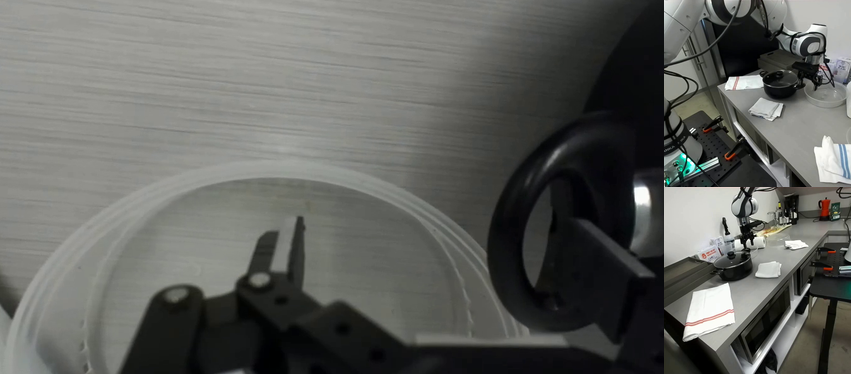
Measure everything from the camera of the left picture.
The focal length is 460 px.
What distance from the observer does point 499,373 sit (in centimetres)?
8.4

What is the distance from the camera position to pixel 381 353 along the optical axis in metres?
0.085

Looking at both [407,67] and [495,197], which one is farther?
[495,197]

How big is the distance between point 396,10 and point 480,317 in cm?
18.6

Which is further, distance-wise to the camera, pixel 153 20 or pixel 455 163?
pixel 455 163

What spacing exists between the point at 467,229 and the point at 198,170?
0.525ft

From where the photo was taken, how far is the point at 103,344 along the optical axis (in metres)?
0.291

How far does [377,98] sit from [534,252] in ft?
0.438

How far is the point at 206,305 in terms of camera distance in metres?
0.112

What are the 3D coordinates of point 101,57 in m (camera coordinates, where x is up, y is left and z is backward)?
(0.066, 0.118, -0.239)

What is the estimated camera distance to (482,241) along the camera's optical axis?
0.913ft

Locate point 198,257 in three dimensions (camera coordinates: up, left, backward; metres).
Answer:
(-0.042, 0.079, -0.275)

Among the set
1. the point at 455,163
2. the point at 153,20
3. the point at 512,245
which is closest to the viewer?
the point at 512,245

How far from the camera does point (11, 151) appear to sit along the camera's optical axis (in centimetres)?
25.2

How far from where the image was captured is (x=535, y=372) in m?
0.084

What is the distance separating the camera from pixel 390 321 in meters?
0.291

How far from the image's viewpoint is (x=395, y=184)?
10.38 inches

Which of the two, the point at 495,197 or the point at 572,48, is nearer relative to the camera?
the point at 572,48

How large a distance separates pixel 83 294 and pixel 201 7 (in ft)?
0.593

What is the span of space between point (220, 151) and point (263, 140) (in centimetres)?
2.4

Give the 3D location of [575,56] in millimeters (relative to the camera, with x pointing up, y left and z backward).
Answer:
(70, -131, -246)

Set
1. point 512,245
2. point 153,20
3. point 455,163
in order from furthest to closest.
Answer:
point 455,163 → point 153,20 → point 512,245

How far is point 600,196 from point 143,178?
0.730 feet
